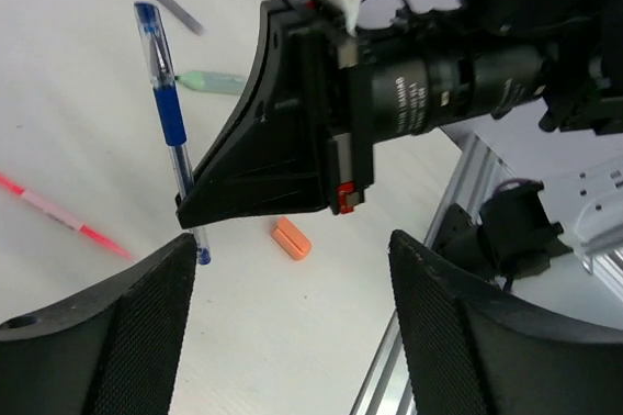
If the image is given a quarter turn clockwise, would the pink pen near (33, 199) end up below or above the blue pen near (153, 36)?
above

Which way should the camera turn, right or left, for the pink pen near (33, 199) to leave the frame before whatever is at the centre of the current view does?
right

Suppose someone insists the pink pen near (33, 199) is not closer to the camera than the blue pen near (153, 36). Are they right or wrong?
right

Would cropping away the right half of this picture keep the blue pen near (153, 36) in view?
yes

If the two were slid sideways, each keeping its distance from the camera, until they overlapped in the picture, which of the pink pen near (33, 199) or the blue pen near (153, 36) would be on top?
the blue pen

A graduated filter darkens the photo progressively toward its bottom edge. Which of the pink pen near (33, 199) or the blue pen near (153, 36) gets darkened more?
the pink pen

